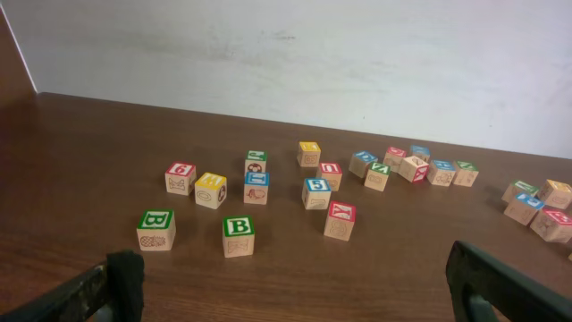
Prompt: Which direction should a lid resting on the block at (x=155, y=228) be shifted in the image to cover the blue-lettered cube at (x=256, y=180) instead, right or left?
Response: Right.

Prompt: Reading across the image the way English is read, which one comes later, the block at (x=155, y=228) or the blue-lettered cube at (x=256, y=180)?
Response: The blue-lettered cube.

